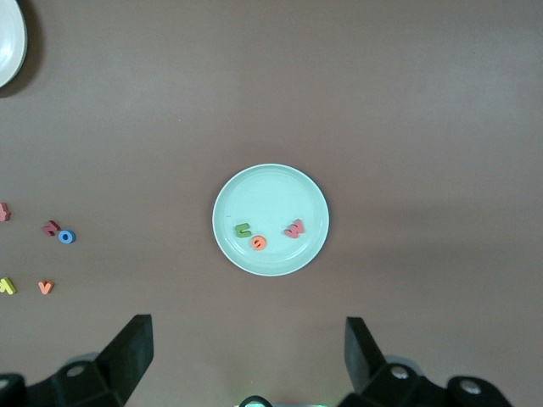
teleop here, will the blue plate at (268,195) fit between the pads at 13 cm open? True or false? false
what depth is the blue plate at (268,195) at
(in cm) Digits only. 57.0
